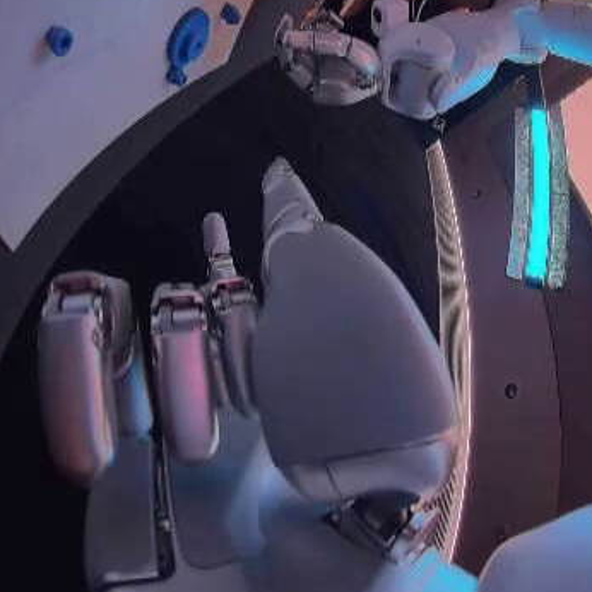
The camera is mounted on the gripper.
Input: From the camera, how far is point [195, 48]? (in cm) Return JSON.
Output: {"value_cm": 17.9}
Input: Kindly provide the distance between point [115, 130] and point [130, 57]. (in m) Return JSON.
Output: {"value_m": 0.074}
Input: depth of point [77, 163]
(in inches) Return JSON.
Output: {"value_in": 5.6}
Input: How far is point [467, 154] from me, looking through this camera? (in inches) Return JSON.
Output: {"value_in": 73.8}
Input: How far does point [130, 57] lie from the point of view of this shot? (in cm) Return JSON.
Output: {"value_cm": 12.3}
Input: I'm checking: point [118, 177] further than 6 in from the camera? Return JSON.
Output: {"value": true}
